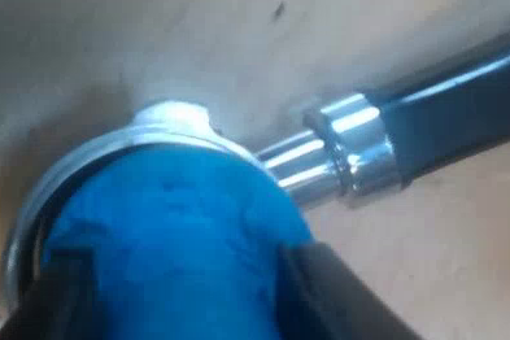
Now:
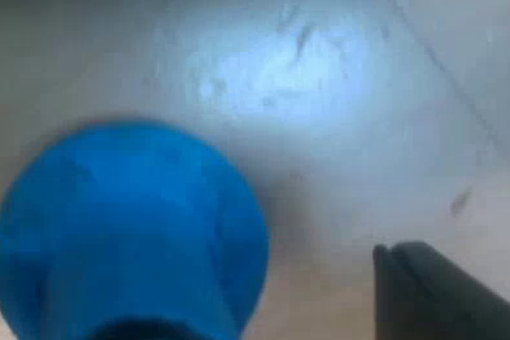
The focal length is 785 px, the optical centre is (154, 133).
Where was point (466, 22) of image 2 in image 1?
out of view
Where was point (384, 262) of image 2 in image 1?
on the gripper
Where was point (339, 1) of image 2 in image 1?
out of view
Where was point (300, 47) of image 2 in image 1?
out of view
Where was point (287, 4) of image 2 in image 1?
out of view
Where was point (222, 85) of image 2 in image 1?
out of view
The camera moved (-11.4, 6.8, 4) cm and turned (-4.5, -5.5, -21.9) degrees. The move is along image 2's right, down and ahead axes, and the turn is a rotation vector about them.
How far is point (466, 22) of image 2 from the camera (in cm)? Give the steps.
In image 1: out of view, so can't triangulate
Depth by eye ~ 15.0 cm
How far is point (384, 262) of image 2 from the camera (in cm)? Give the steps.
In image 1: it moves with the camera, so can't triangulate
Depth by eye ~ 11.3 cm
